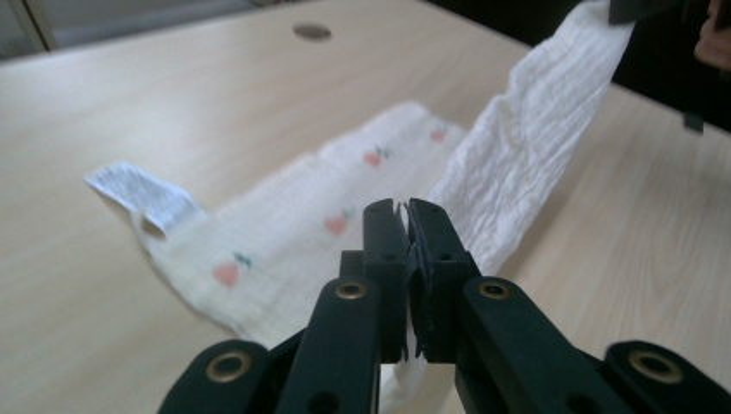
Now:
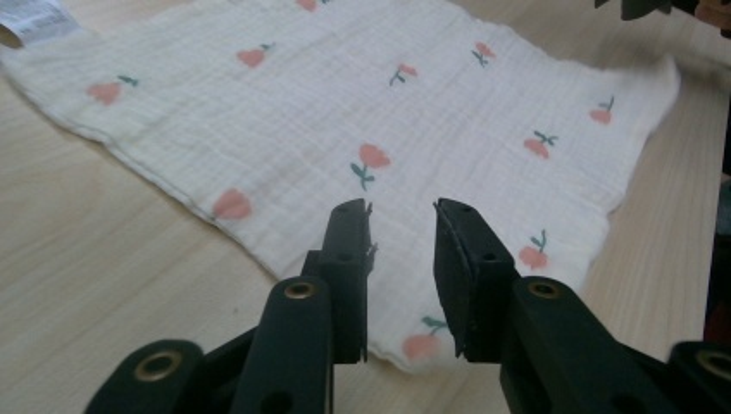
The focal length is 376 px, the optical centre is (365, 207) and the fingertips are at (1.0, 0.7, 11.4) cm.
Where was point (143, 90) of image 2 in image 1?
[256, 270]
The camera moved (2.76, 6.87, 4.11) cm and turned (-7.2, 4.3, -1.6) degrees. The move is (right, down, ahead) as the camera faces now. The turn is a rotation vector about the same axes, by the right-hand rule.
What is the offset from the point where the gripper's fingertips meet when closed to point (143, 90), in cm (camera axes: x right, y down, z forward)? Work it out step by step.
Same point in image 1: (256, 270)
Lens distortion: small
Without the rotation = (256, 270) rotated by (7.2, -4.3, 1.6) degrees = (225, 220)
Parallax in y = 220 - 90 = 130 px
Pixels from centre = 220 - 207 = 13 px
Depth = (focal length · move down - pixels from centre · move ahead) / parallax = (376 · 6.87 - 13 · 4.11) / 130 = (2583.12 - 53.43) / 130 = 2529.69 / 130 = 19.5 cm
Right of the camera = (x - centre x) · depth / focal length = (143 - 365) · 19.5 / 376 = -11.5 cm
Down from the camera = (y - centre y) · depth / focal length = (90 - 207) · 19.5 / 376 = -6.1 cm
Offset = (right, down, depth) - fingertips = (-11.5, -6.1, 19.5) - (1.0, 0.7, 11.4) = (-12.5, -6.8, 8.1) cm
Between the fingers? no
